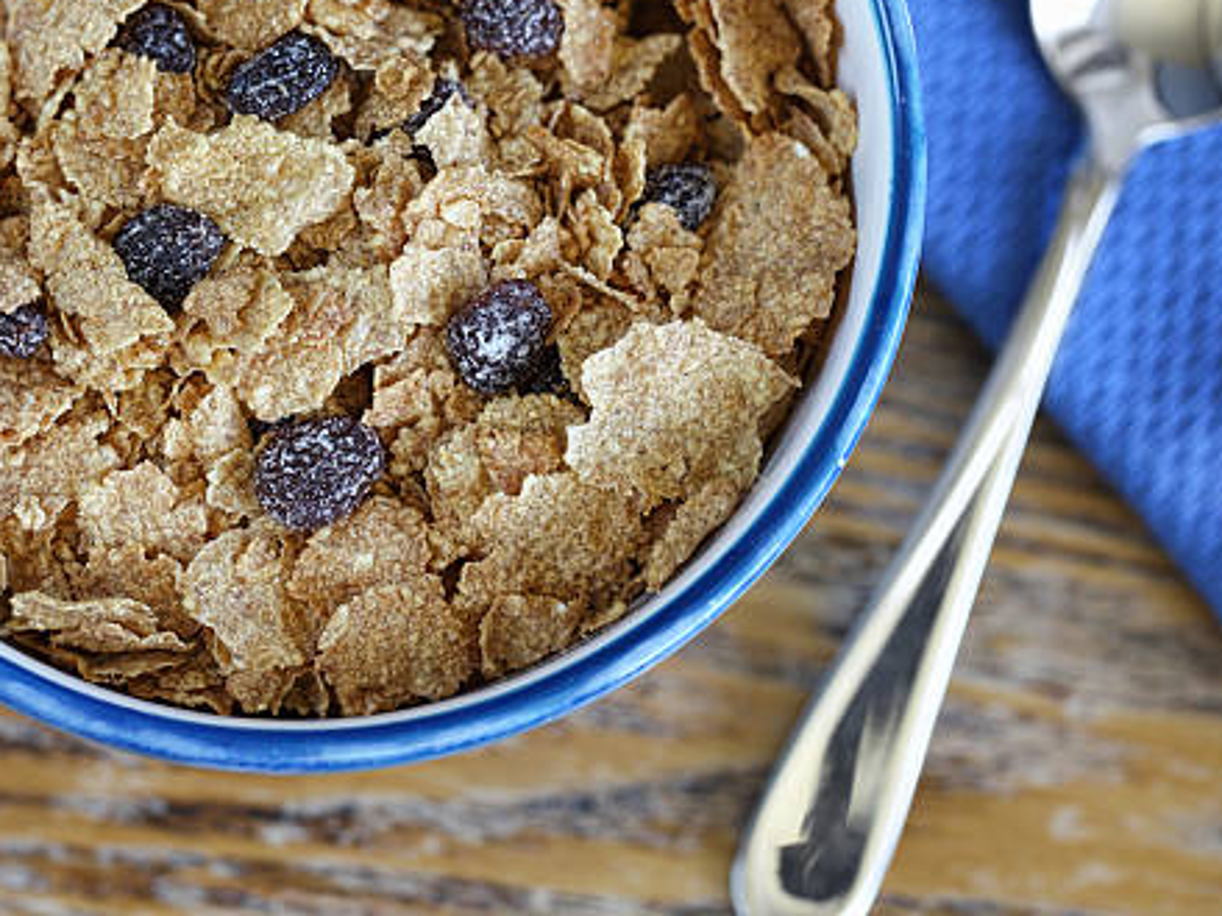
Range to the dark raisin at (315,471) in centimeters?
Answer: Roughly 25.4 cm
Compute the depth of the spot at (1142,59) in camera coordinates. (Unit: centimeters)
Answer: Roughly 29.3 cm
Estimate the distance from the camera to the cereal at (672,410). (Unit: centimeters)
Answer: Roughly 25.3 cm
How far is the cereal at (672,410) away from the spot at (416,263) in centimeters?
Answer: Roughly 3.0 cm
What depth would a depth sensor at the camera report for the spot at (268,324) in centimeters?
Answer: Roughly 25.4 cm
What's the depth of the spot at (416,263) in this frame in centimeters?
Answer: Roughly 25.6 cm
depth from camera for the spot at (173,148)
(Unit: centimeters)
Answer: Roughly 25.9 cm
